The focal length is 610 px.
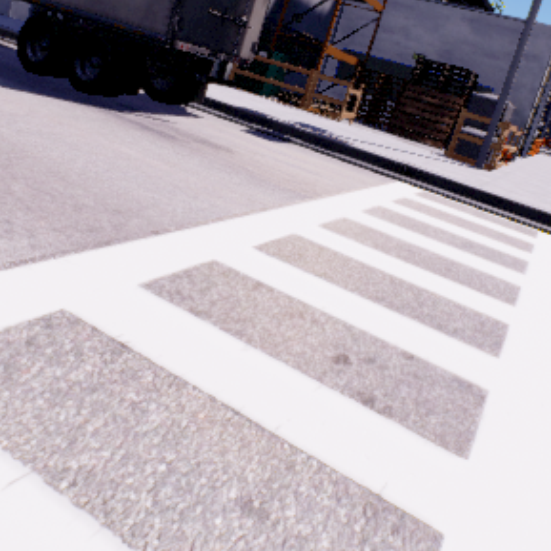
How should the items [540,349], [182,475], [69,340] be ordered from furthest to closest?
[540,349] > [69,340] > [182,475]

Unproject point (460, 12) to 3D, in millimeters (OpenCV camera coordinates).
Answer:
(6893, -9786, 21444)

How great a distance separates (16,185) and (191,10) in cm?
559

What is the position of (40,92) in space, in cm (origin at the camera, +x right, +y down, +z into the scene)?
(-349, -272, 861)

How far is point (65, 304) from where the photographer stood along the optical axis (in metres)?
3.05

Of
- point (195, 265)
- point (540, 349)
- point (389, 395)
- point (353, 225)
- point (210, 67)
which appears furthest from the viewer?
point (210, 67)

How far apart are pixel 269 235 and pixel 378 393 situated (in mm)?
2265

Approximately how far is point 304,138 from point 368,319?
8155 millimetres

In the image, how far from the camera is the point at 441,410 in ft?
10.7

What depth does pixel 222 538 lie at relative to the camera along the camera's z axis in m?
2.04

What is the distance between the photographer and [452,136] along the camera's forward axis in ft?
50.6

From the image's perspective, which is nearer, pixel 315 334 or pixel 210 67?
pixel 315 334

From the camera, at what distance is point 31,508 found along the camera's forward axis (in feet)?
6.27

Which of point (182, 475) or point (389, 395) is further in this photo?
point (389, 395)

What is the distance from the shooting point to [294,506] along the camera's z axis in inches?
89.7

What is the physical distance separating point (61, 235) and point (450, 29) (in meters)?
21.5

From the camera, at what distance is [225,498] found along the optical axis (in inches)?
86.8

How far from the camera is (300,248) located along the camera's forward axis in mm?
5108

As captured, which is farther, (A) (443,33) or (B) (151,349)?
(A) (443,33)

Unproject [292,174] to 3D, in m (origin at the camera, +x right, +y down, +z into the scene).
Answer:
(0.23, -1.42, 8.26)

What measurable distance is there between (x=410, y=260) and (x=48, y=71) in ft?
24.8

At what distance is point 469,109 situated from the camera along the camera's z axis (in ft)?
53.2

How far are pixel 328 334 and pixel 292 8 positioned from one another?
743 inches
